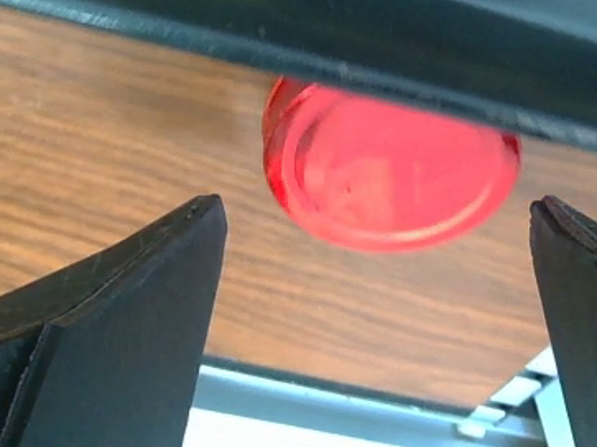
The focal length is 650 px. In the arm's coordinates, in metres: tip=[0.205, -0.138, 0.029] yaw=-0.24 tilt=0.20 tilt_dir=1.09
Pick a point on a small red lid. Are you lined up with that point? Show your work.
Small red lid: pixel (372, 175)
Where the gripper would land: (371, 167)
Error right in the image ≈ 0.000 m
Error up in the image ≈ -0.002 m
Image right, in the arm's axes = (cos(yaw), sin(yaw)) = (cos(-0.24), sin(-0.24)) = (0.971, -0.238)
Image up, in the arm's axes = (-sin(yaw), cos(yaw)) = (0.238, 0.971)
Move = error right × image right + error up × image up = 0.000 × (0.971, -0.238) + (-0.002) × (0.238, 0.971) = (0.000, -0.002) m
Goal = tip + move = (0.205, -0.138) + (0.000, -0.002) = (0.205, -0.140) m
Distance to move = √(0.000² + (-0.002)²) = 0.002 m
Lined up (within 0.02 m)? 0.002 < 0.02, so yes
